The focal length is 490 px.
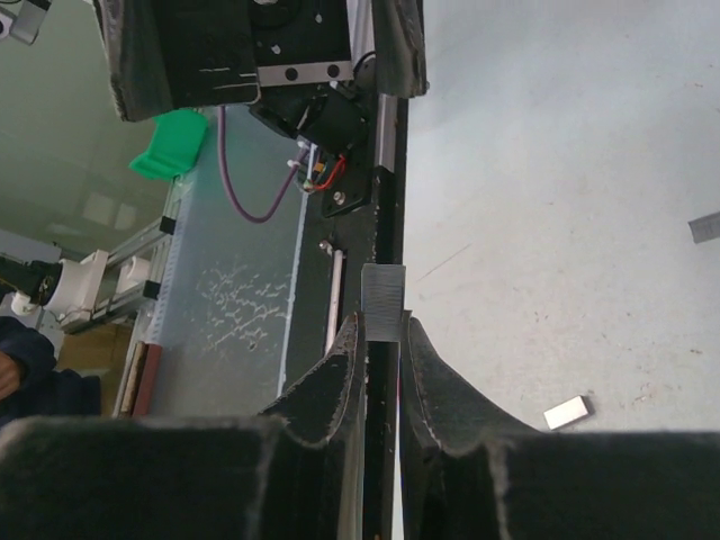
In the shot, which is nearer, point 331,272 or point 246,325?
point 331,272

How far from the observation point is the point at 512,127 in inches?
15.87

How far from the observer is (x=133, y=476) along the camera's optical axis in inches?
1.28

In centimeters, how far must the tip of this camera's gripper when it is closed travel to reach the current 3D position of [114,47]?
11.9

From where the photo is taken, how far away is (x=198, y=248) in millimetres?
781

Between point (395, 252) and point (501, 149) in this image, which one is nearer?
point (501, 149)

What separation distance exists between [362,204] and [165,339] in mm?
424

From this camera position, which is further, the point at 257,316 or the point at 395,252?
the point at 257,316

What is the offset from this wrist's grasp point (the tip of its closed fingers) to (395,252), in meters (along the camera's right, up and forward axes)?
(0.028, 0.034, 0.328)

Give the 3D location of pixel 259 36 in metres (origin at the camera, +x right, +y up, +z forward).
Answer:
(-0.048, 0.111, 0.233)

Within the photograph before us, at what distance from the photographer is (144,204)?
180.4cm

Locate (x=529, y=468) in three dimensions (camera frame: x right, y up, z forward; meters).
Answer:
(0.011, -0.013, 0.031)

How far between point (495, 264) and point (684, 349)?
14.4 centimetres

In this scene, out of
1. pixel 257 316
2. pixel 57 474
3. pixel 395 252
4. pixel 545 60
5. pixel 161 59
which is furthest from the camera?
pixel 257 316

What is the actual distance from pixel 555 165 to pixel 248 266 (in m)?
0.416

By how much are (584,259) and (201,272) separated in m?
0.573

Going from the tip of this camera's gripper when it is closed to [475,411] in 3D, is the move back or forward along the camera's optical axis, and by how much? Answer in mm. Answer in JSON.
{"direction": "back", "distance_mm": 73}

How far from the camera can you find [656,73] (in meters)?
0.324

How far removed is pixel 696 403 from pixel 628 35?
269mm

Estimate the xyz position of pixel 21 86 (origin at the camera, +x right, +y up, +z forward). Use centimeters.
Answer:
(-92.5, 50.5, 137.8)

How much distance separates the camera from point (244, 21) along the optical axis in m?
0.218

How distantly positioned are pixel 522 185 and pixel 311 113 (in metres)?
0.236

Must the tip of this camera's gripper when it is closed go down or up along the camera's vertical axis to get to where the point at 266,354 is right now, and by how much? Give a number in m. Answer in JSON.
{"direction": "down", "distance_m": 0.078}

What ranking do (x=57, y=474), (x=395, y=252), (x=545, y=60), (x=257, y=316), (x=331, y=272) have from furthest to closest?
(x=257, y=316), (x=331, y=272), (x=395, y=252), (x=545, y=60), (x=57, y=474)

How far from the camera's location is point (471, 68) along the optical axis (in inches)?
18.21

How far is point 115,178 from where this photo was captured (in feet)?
5.560

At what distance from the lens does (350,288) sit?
1.590ft
